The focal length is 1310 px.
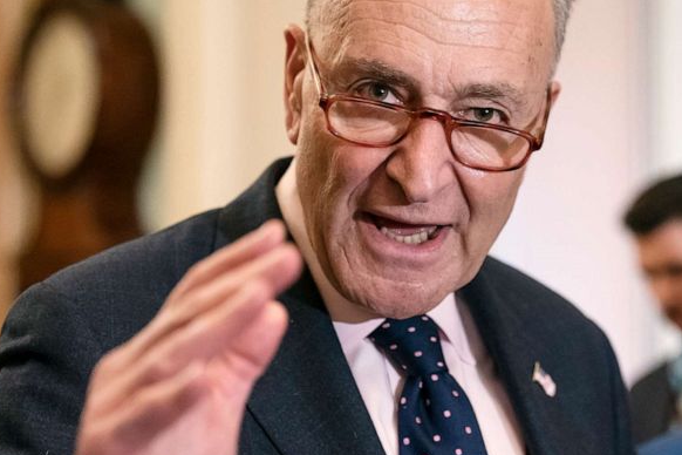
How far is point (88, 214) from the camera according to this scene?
4.35 metres

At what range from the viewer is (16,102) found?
4997mm

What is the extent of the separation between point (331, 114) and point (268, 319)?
0.49 metres

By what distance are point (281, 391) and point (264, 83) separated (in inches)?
95.3

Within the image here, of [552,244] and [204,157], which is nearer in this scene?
[204,157]

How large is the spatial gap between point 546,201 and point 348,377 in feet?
10.7

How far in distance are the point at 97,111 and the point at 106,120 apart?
0.05 m

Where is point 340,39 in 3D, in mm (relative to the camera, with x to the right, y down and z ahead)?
(-1, -198, 1383)

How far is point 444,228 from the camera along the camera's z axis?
1.38 m

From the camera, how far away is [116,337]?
4.36 ft

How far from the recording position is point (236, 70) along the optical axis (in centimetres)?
374

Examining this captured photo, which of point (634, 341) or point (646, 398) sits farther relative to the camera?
point (634, 341)

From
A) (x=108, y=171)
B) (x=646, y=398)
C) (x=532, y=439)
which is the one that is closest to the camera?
(x=532, y=439)

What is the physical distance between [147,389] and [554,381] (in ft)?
2.81

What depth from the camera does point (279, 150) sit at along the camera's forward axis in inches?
148

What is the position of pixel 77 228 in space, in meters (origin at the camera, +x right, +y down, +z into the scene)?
(-0.87, 0.00, 4.40)

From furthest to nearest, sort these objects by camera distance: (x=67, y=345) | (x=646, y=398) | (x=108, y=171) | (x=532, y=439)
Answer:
(x=108, y=171) > (x=646, y=398) > (x=532, y=439) > (x=67, y=345)

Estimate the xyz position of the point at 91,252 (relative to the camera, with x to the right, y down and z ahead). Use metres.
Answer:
(-0.80, 0.08, 4.28)

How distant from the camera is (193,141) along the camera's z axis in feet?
12.5

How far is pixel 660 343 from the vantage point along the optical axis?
4878 millimetres

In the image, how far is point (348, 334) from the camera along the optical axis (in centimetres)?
149

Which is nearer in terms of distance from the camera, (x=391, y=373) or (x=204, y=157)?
(x=391, y=373)

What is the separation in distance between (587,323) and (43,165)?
3.25 m
